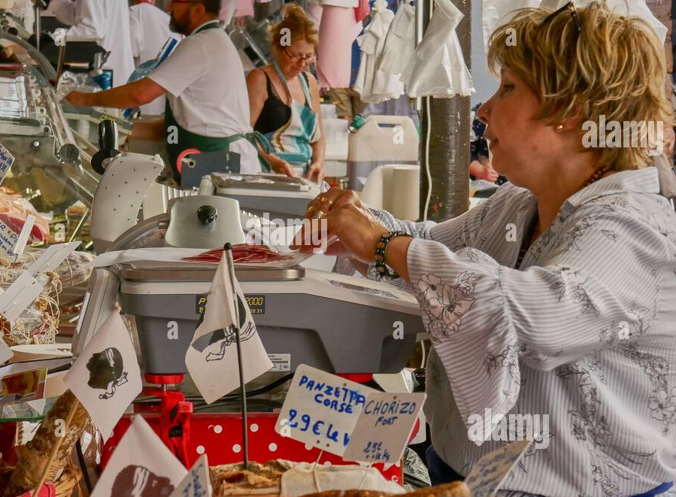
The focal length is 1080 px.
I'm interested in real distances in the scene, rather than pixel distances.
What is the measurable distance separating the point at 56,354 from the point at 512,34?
4.22 feet

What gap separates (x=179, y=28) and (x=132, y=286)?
3.74m

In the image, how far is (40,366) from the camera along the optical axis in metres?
2.41

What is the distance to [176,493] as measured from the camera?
4.06 ft

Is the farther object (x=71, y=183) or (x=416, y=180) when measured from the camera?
(x=416, y=180)

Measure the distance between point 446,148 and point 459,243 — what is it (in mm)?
1788

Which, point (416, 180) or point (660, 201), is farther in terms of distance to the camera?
point (416, 180)

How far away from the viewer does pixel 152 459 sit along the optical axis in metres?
1.31

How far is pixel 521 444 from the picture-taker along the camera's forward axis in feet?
4.64

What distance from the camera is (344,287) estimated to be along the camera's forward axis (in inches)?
81.0

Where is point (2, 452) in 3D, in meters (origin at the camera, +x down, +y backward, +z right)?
(0.41, -2.16, -0.68)

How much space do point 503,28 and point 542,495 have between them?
2.90 feet

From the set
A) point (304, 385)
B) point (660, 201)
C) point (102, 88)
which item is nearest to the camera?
point (304, 385)

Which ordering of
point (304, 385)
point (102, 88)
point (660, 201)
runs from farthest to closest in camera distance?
point (102, 88)
point (660, 201)
point (304, 385)

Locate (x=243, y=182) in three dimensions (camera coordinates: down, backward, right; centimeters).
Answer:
(-21, -346, -30)

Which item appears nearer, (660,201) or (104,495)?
(104,495)

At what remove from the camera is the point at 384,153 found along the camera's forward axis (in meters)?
8.08

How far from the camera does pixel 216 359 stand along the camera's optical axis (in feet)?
5.68

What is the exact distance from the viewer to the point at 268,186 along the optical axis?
3.47m

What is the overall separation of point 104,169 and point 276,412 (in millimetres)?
1736

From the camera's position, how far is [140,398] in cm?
217

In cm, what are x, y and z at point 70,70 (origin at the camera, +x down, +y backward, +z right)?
(-123, -740, -184)

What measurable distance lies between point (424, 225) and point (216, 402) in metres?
0.69
